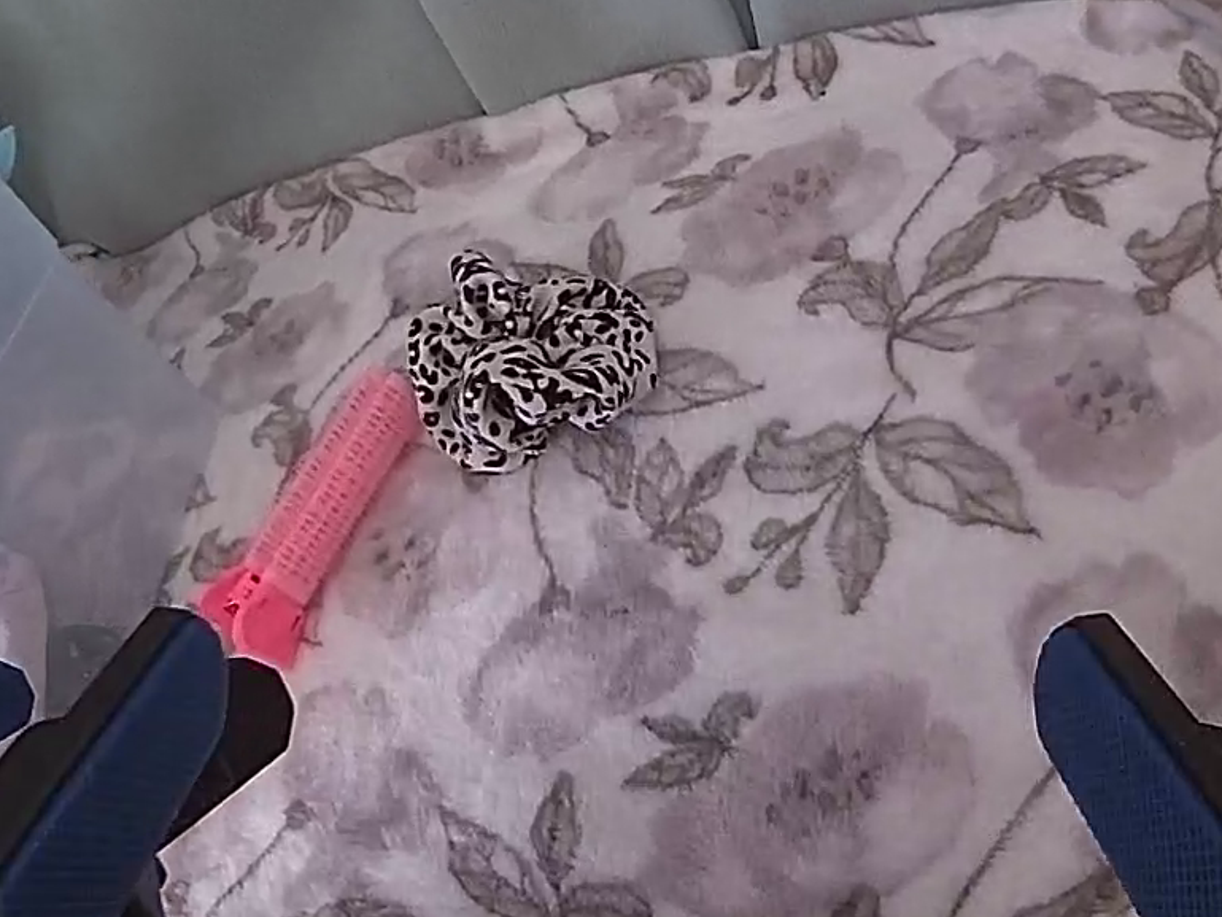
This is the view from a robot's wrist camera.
1. Of the floral blanket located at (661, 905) and the leopard-print scrunchie, which sits deeper in the scene? Answer in a sentence.
I think the leopard-print scrunchie.
2. I'm about to grab the leopard-print scrunchie. How wide is it? Round it. Answer in a sentence.
It measures about 7 centimetres.
